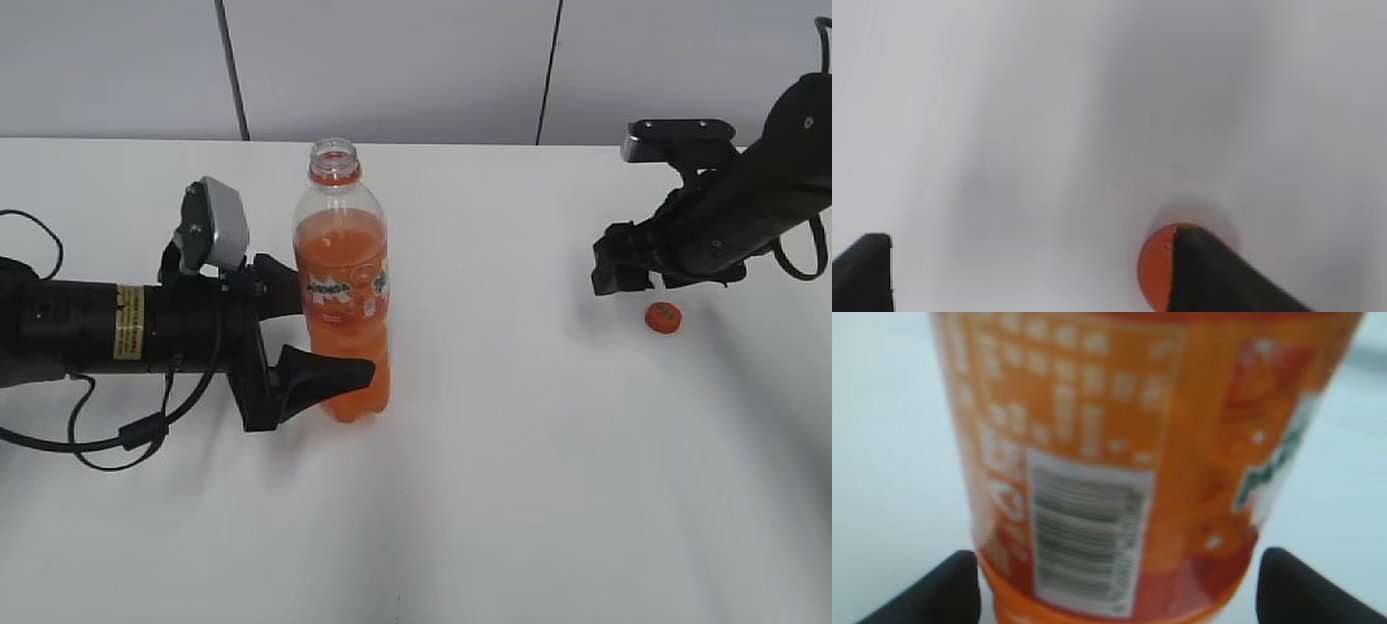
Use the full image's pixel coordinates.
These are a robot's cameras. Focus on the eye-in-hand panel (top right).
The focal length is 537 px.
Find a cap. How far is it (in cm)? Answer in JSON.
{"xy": [1155, 268], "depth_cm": 16.6}
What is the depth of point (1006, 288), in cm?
17.5
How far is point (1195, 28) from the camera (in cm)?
17.0
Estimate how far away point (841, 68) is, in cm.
18.2
